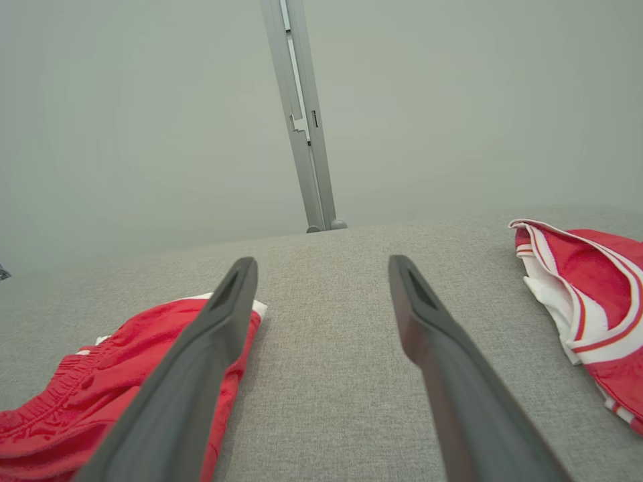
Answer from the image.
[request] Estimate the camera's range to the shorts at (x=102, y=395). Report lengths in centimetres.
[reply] 21.2cm
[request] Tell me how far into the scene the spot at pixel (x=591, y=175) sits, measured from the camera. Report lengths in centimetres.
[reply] 64.0cm
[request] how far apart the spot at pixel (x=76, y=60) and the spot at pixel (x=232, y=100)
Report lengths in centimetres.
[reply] 32.4cm
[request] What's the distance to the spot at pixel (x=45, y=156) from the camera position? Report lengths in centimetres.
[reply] 71.2cm
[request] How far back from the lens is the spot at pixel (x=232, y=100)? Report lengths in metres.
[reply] 0.632m
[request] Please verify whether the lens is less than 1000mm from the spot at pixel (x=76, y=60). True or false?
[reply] true
